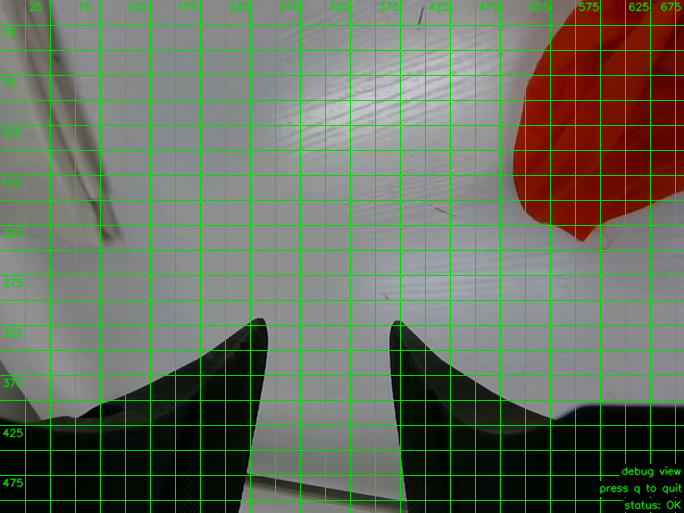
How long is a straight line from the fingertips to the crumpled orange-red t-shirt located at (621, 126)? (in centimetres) 13.5
